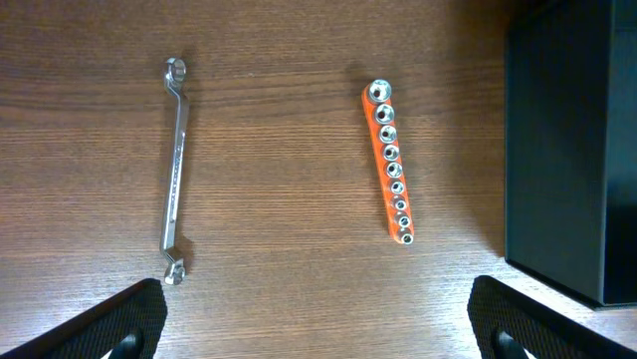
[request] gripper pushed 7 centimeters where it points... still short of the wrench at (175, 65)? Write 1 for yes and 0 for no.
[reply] 1
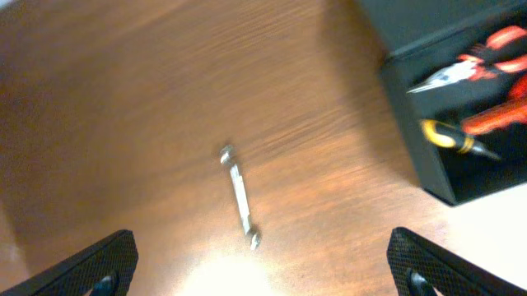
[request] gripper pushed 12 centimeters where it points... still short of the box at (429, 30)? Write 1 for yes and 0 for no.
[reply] 1
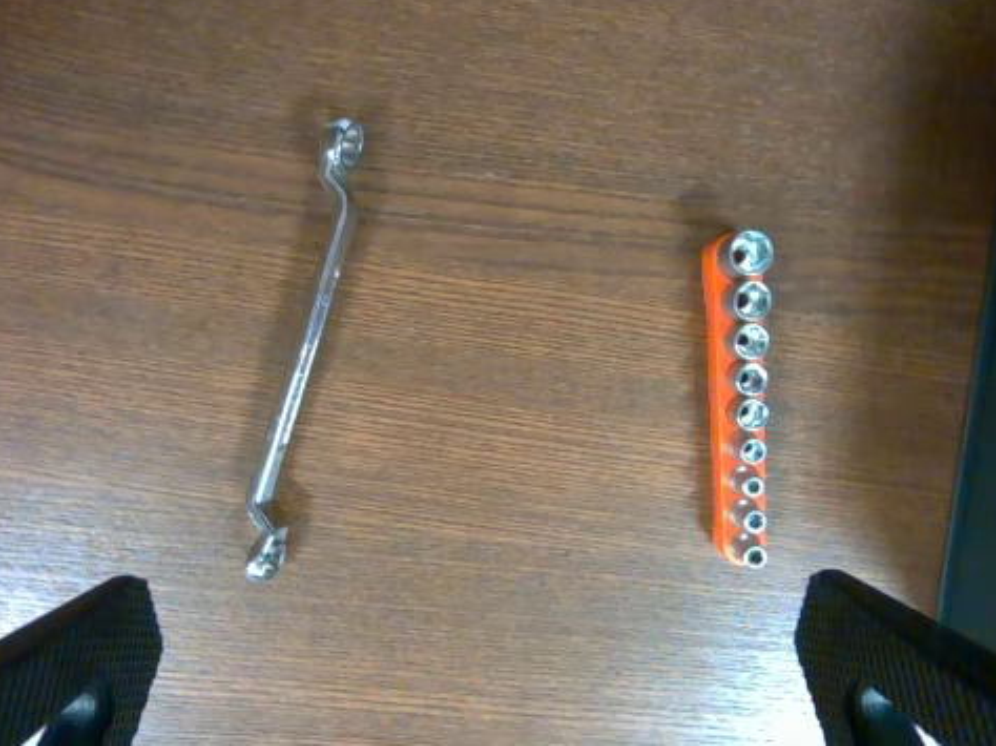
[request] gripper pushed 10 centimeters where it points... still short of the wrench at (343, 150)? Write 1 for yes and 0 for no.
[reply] 1
